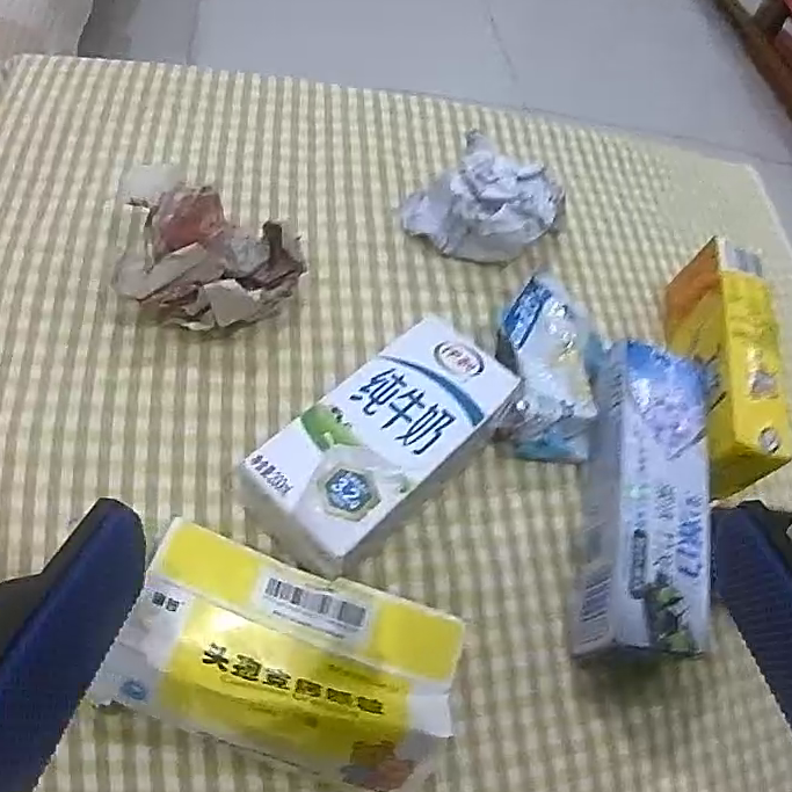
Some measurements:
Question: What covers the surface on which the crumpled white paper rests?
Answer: A yellow-and-white checkered cloth.

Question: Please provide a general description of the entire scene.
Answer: Several cartons and boxes, some of them crushed, lie on a table covered with a checkered cloth, together with crumpled pieces of white and brownish material. Two dark blue gripper fingers extend into view from the left and right sides. A pale tiled floor is visible beyond the table.

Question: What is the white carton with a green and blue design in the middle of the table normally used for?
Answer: Holding milk for drinking.

